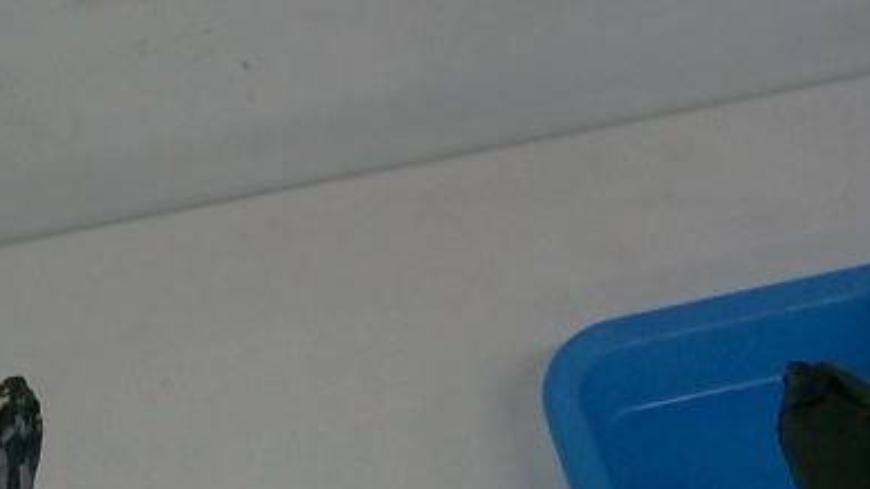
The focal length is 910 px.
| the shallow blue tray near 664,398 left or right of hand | Right. |
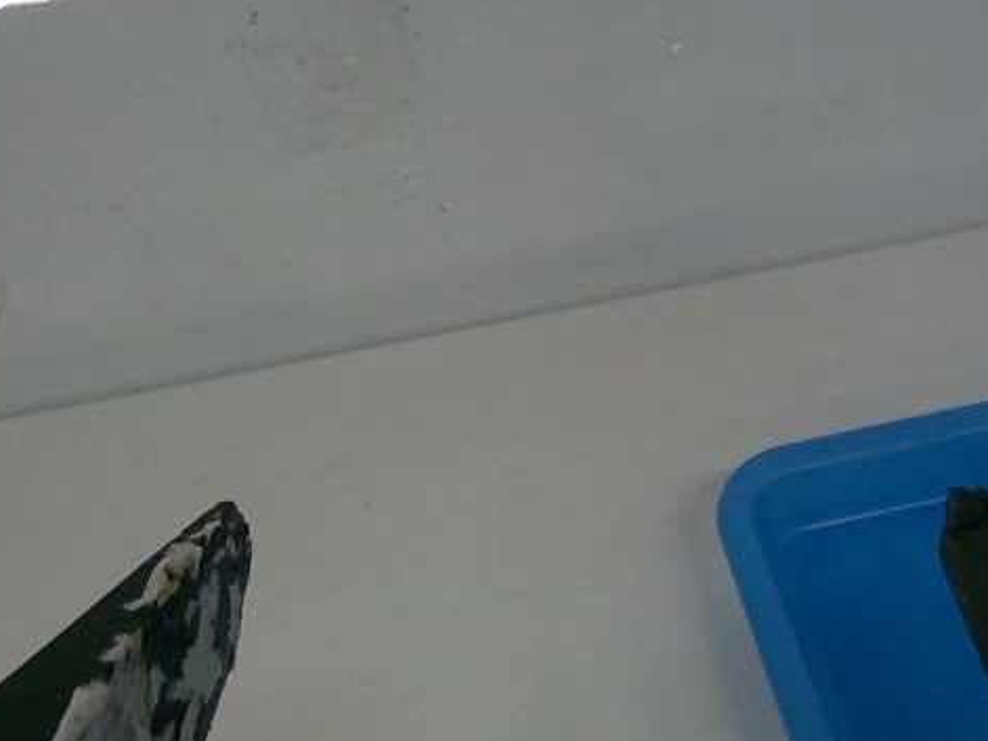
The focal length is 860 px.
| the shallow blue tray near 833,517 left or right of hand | Right. |
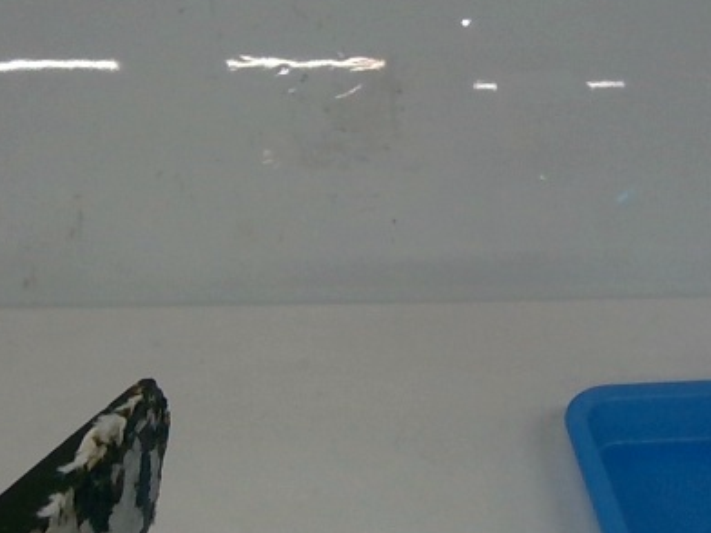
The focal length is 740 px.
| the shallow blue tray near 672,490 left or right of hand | Right. |
